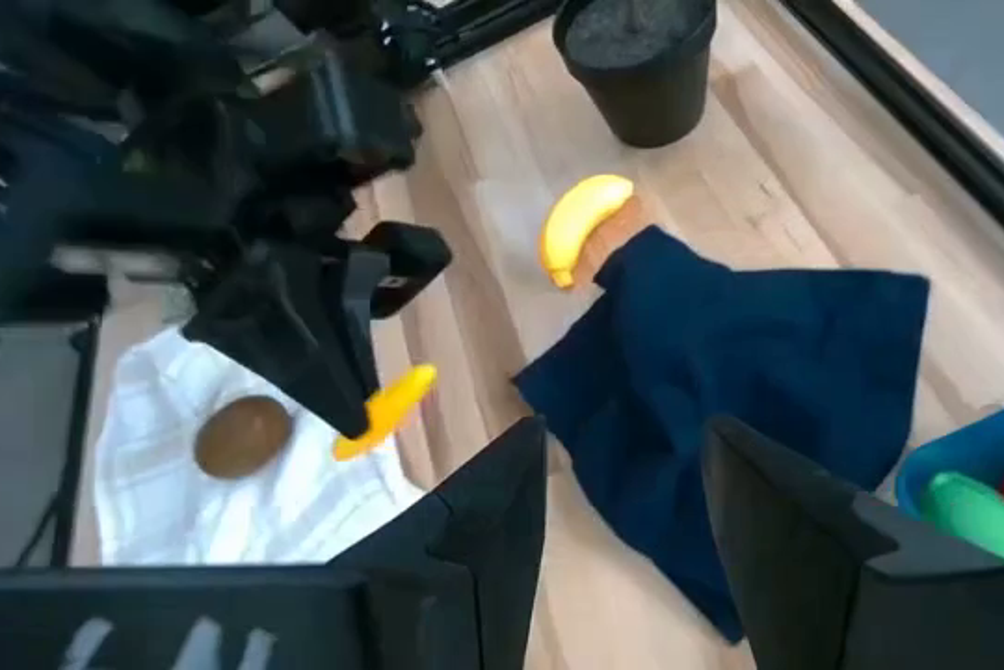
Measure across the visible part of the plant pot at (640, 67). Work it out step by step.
True size: about 10.1 cm
Opposite edges: (571, 74), (707, 74)
Size in the image = 707 - 571 = 136 px
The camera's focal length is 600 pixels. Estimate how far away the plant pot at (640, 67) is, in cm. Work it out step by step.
Depth = focal length * true size / size in the image = 600 * 10.1 / 136 = 44.6 cm
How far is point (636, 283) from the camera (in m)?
0.386
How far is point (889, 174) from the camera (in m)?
0.420
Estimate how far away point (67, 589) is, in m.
0.035
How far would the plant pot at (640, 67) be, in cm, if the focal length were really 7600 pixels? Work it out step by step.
Depth = focal length * true size / size in the image = 7600 * 10.1 / 136 = 564.4 cm
